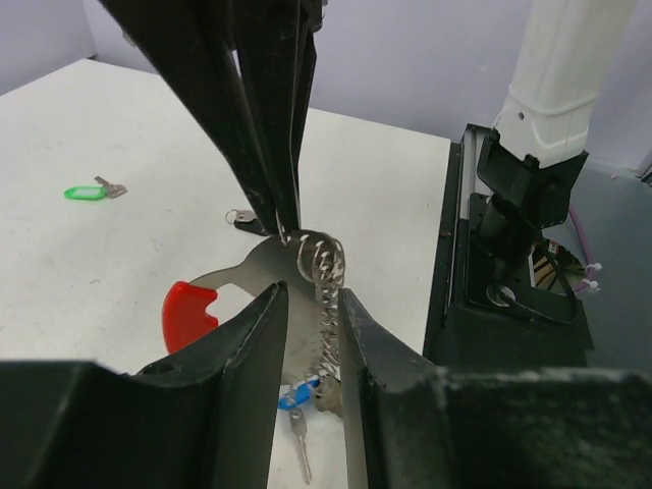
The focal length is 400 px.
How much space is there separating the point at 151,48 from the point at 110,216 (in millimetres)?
403

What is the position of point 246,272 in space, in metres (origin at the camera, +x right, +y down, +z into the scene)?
(-0.034, 0.010, 0.175)

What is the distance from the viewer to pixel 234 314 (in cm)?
37.8

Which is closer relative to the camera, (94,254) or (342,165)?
(94,254)

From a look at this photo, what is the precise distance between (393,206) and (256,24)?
428 millimetres

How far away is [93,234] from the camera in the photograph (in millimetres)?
434

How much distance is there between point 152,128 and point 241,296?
35.5 cm

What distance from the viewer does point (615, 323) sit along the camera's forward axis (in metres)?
0.413

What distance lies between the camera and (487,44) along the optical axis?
1.963 ft

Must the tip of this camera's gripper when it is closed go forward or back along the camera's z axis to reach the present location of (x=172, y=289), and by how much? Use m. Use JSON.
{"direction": "forward", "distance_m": 0.023}

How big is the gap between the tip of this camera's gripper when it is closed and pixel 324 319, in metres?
0.052

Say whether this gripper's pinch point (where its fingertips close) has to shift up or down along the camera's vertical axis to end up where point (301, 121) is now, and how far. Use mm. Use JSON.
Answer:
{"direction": "up", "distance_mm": 69}

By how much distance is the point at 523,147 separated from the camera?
1.147 ft

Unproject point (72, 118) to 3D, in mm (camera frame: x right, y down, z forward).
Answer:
(-379, -197, 598)

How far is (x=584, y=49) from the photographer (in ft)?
0.925

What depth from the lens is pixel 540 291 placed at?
428 mm

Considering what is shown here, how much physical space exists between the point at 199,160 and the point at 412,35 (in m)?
0.380

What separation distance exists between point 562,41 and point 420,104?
0.419 metres

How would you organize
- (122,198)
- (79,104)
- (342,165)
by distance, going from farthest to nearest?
(79,104), (342,165), (122,198)

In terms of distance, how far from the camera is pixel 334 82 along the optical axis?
699 millimetres

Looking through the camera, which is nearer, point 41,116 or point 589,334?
point 589,334

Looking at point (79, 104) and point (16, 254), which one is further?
point (79, 104)

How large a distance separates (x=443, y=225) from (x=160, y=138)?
41.9 centimetres

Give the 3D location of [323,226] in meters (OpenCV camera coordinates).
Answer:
(-0.001, -0.027, 0.477)

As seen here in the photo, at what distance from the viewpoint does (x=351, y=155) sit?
1.948 ft

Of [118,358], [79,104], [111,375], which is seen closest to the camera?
[111,375]

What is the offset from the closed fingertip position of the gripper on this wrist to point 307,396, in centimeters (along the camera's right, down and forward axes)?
(-0.8, 9.9, 16.5)
